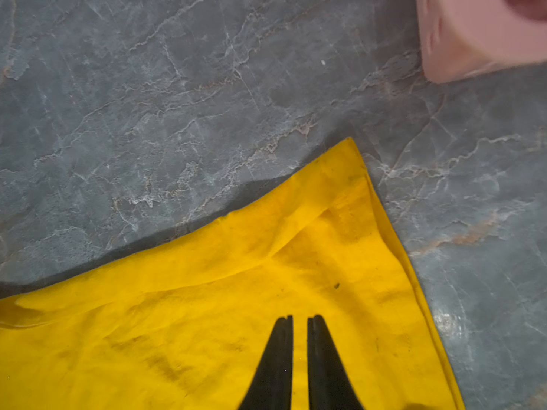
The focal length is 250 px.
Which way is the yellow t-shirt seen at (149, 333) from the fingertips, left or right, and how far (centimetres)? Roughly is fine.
Left: 12 cm
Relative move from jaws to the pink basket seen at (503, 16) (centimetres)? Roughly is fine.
Right: 4 cm, up: 9 cm, back: 0 cm
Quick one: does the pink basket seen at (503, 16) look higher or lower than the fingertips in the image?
Higher
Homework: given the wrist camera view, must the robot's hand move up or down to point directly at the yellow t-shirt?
Down
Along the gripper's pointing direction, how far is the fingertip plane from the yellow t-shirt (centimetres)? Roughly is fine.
7 cm
